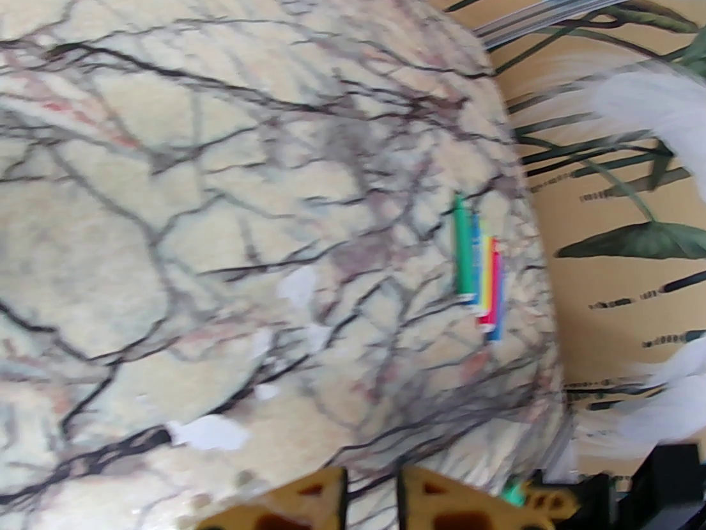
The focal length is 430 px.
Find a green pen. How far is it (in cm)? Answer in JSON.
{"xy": [464, 251], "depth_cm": 44.2}
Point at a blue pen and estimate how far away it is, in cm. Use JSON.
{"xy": [495, 335], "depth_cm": 47.1}
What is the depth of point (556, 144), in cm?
68.3
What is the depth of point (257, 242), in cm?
26.5
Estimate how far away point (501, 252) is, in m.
0.54
